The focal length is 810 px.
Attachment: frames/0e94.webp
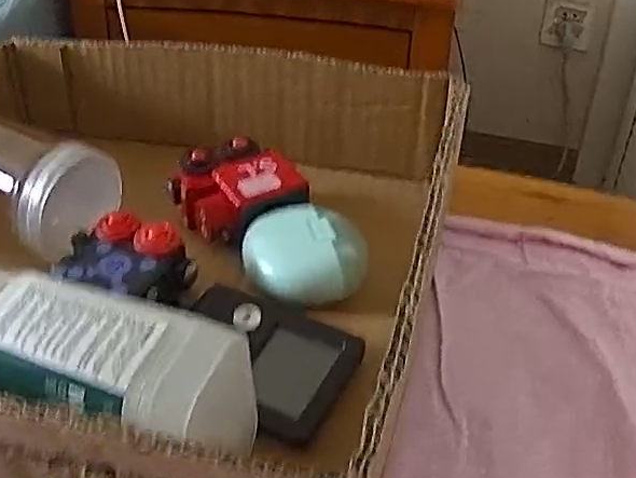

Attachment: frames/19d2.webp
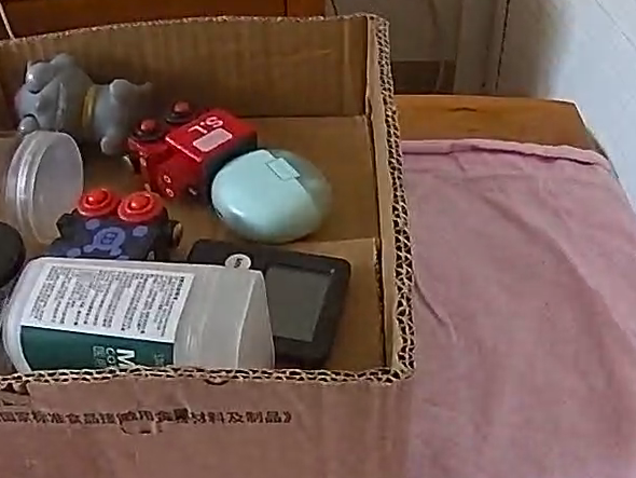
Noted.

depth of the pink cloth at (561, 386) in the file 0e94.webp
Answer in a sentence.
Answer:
The camera is 0.324 metres from the pink cloth at (561, 386) in the file 0e94.webp.
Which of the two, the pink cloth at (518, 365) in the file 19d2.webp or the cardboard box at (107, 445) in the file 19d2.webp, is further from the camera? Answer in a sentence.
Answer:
I think the pink cloth.
